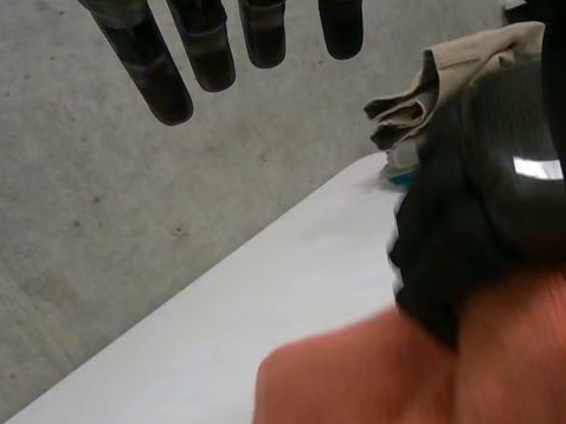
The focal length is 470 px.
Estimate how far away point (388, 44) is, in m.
1.10
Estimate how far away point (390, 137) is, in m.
0.65
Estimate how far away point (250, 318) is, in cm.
49.8
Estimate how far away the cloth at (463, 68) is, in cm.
59.1
